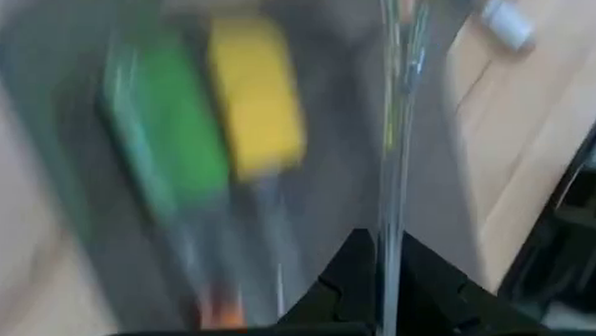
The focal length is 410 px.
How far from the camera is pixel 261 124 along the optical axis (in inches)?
6.96

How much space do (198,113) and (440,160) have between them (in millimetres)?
142

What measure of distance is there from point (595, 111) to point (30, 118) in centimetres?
35.6

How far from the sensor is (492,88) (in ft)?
0.81

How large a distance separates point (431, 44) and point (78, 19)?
0.17m

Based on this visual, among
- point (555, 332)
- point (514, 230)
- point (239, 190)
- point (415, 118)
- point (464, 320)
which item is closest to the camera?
point (555, 332)

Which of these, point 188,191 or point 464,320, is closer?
point 464,320

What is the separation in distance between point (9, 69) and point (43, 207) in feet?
0.17

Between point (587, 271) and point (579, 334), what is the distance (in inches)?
10.28

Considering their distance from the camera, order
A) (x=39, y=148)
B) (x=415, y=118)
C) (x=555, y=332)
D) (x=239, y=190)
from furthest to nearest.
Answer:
(x=415, y=118) > (x=239, y=190) > (x=39, y=148) > (x=555, y=332)

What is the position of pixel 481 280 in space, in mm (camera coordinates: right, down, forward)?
(123, 76, 259)

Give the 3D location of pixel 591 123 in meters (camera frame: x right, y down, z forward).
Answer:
(0.228, -0.035, 0.291)

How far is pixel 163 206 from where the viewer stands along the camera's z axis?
6.96 inches

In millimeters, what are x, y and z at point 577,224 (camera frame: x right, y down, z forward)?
(187, 38, 251)

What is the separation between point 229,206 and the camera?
0.19m

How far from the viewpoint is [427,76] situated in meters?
0.23

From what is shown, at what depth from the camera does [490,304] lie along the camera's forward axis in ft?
0.20

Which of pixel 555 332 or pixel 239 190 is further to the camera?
pixel 239 190

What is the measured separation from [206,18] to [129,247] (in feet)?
0.34

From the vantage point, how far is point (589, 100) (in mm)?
287

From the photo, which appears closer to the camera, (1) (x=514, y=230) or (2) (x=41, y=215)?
(2) (x=41, y=215)

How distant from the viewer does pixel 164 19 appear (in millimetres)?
173

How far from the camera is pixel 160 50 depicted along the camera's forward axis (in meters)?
0.17
